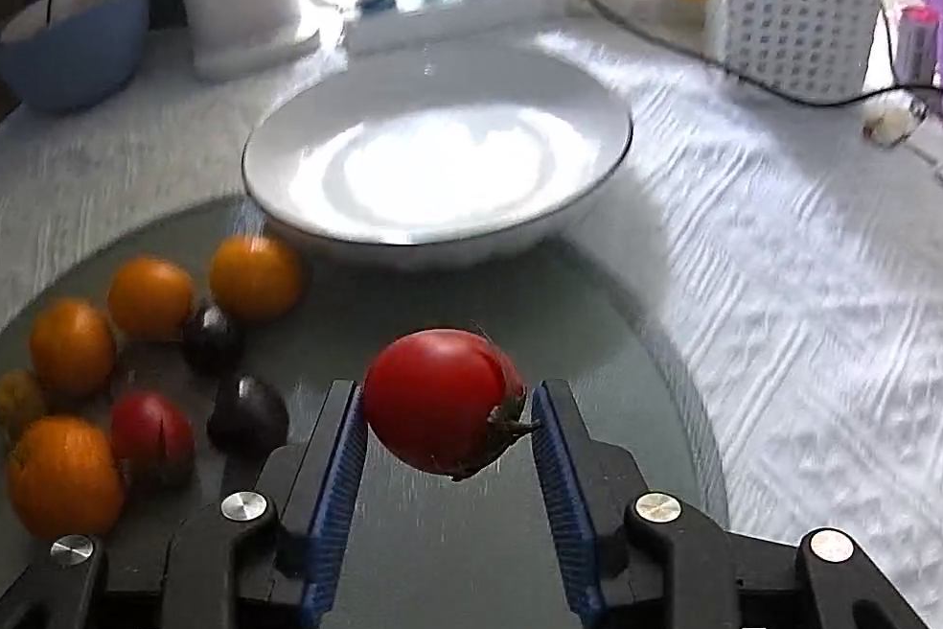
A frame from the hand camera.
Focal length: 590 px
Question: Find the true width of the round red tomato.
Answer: 2.9 cm

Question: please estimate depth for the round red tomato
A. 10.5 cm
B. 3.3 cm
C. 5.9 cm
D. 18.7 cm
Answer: A

